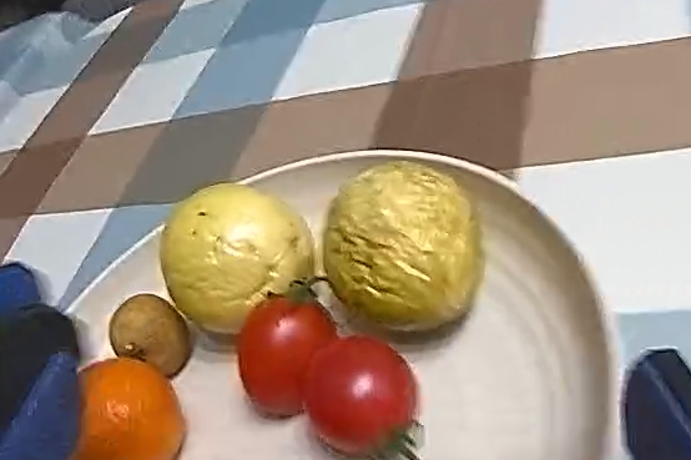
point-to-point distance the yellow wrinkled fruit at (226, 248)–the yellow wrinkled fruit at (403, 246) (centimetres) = 5.7
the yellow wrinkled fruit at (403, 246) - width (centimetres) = 4.4
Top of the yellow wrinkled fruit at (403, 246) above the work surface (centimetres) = 4.9
